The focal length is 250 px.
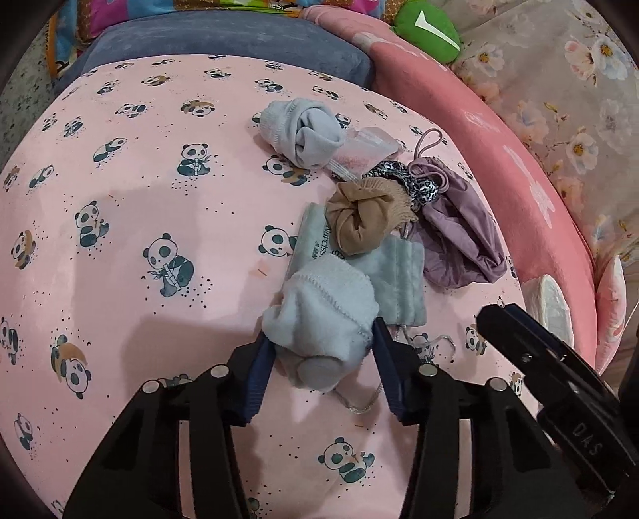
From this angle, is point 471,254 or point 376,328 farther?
point 471,254

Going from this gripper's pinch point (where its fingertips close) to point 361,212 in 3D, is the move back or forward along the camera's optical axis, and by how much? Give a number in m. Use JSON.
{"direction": "forward", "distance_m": 0.021}

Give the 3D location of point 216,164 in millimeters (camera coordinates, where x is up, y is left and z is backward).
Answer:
(70, 78, -154)

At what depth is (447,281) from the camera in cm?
17.6

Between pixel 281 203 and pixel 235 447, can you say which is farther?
pixel 281 203

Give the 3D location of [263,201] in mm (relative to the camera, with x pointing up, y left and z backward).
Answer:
(41, 41, -157)

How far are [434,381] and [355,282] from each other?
0.183 ft

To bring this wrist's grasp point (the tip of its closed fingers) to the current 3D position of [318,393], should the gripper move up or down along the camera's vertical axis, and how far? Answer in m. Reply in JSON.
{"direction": "down", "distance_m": 0.038}

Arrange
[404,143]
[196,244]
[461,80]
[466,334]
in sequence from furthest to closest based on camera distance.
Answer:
[461,80], [404,143], [466,334], [196,244]

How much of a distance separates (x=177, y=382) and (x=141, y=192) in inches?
4.72

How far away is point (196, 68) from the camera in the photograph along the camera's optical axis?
0.20 metres

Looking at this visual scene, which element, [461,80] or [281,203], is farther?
[461,80]

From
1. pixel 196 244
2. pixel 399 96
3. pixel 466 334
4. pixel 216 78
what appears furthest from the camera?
pixel 399 96

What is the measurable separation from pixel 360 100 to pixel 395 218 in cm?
22.0

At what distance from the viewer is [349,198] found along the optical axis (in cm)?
15.7

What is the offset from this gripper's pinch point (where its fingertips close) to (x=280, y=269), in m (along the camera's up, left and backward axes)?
(0.030, 0.026, -0.012)

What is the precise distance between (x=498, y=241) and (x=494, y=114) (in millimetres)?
972

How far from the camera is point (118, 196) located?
0.12m

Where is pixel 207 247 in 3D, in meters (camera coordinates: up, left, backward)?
(0.008, 0.068, -0.130)

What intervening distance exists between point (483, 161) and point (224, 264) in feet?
1.66

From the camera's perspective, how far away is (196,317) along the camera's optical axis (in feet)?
0.37

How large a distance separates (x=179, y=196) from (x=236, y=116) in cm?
10.2

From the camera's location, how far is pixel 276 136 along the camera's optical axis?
0.515 ft

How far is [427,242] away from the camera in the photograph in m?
0.19

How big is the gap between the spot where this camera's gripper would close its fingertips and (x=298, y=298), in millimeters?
38

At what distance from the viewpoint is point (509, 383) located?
0.18 meters

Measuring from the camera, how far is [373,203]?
15.1 cm
